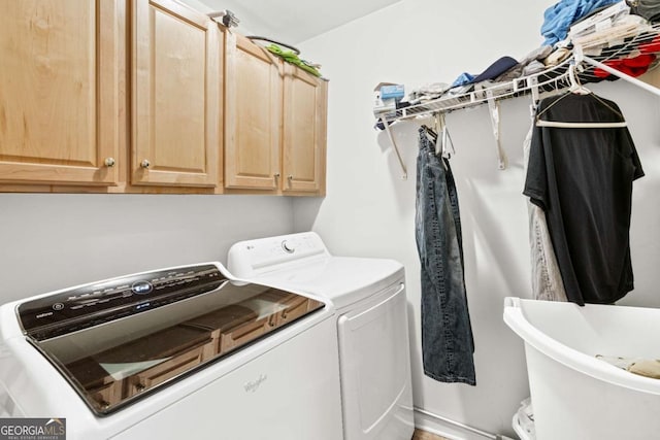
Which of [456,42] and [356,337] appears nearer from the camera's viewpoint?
[356,337]

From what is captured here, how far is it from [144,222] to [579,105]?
6.53 feet

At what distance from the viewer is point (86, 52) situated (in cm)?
106

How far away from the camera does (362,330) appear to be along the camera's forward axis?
4.51 ft

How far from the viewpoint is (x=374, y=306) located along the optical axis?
147 centimetres

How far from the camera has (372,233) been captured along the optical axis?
213 centimetres

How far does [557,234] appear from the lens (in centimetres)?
118

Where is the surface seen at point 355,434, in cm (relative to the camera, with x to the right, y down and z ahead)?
(10, 89, 130)

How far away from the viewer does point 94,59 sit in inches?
42.6

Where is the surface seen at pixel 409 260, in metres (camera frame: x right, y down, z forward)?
(0.51, 0.26, 2.00)

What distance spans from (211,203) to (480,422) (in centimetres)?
202

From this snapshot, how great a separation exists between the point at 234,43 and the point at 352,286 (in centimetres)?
134

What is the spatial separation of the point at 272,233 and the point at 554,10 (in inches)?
78.0

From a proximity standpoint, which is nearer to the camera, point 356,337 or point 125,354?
point 125,354

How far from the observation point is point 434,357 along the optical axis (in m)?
1.52

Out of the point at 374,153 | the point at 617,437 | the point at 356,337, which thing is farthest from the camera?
the point at 374,153

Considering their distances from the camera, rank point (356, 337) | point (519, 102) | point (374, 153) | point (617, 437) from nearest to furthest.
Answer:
point (617, 437)
point (356, 337)
point (519, 102)
point (374, 153)

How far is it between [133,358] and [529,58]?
5.90 feet

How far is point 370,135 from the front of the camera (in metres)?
2.12

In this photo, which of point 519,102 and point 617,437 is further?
point 519,102

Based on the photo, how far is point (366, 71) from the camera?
83.6 inches

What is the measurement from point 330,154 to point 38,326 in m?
1.80

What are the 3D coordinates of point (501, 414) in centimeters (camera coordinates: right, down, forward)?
(95, 108, 173)
